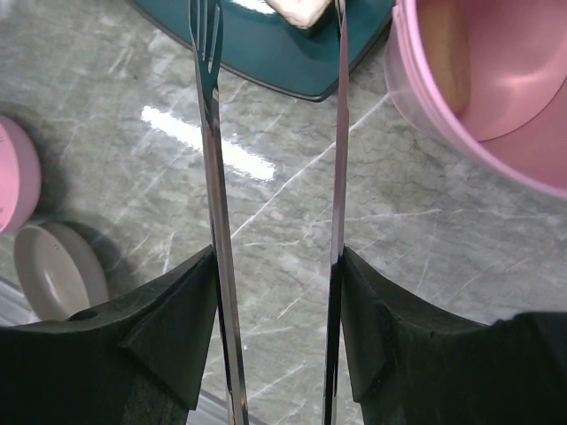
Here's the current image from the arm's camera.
**distance left right from fingers to the open pink container at (478,88)? (in cm) Answer in JSON. Count left as positive.**
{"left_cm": -12.2}

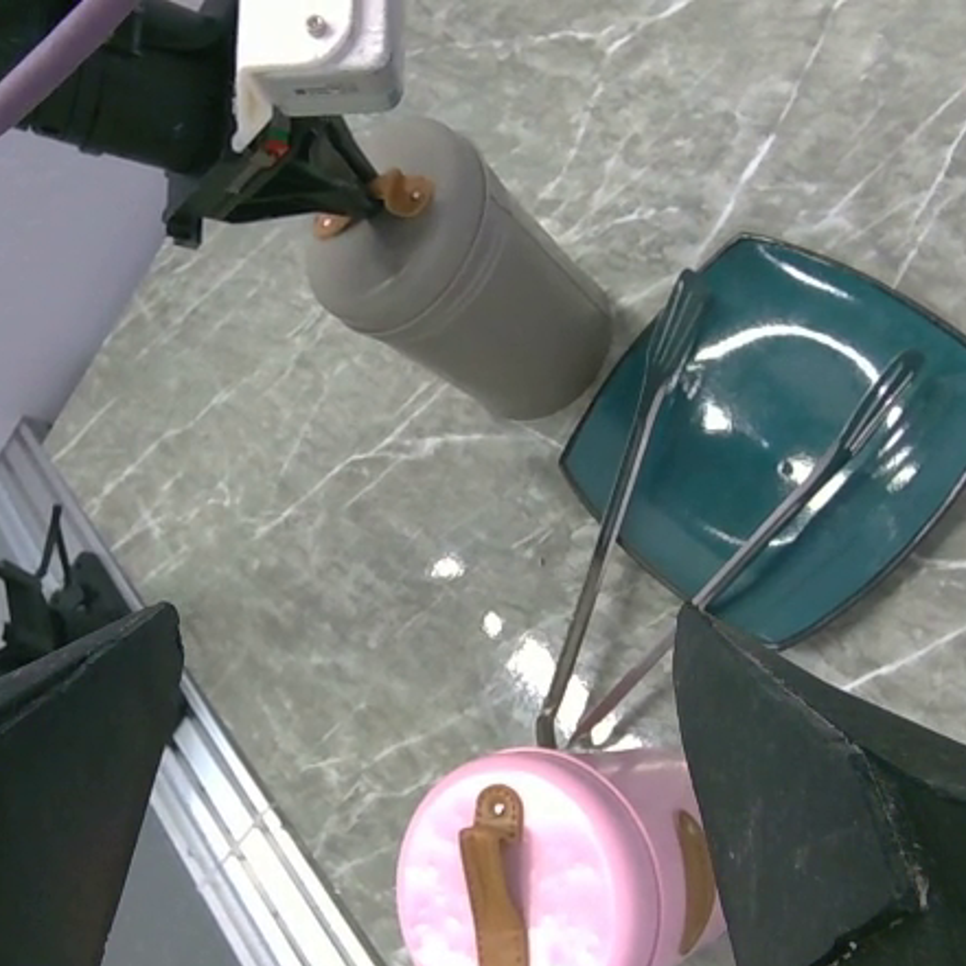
**distance left right from fingers to the plate at (831,417)? (in cm) Answer in JSON. Use signs: + is left.**
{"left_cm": -19.7}

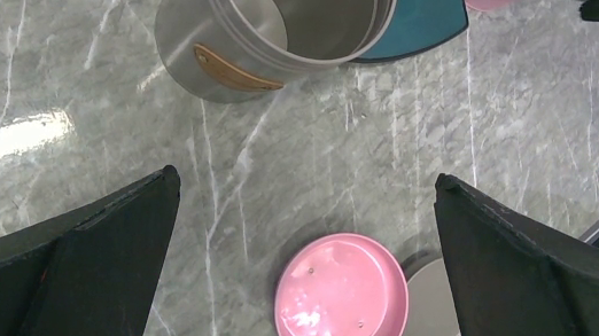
**distance left right from fingers to the grey round can at (204,34)? (in cm) Answer in JSON. Positive means left.**
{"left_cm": 5.8}

